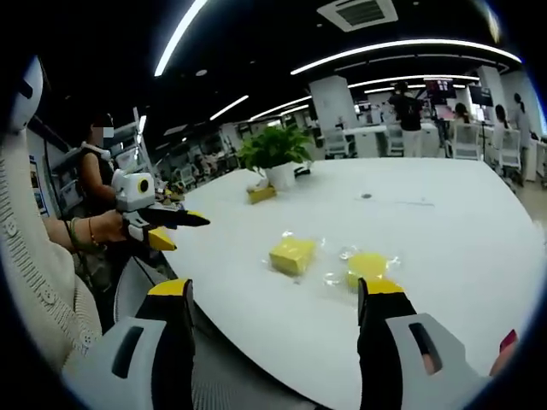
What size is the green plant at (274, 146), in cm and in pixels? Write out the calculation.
Real span ≈ 37.9 cm
Edges: (237, 153), (310, 140)
Apparent span = √((310 − 237)² + (153 − 140)²) = 74 px
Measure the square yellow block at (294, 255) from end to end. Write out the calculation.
Real span ≈ 9.1 cm
Edges: (270, 251), (311, 259)
Apparent span = √((311 − 270)² + (259 − 251)²) = 42 px
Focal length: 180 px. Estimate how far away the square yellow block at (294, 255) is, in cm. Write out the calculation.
Depth = focal length × real span ÷ apparent span = 180 × 9.1 ÷ 42 = 39.0 cm
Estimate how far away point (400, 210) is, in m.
0.44
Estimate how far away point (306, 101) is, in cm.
502.8
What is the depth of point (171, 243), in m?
0.21
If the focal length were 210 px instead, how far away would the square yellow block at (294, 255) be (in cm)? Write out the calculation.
Depth = focal length × real span ÷ apparent span = 210 × 9.1 ÷ 42 = 45.5 cm
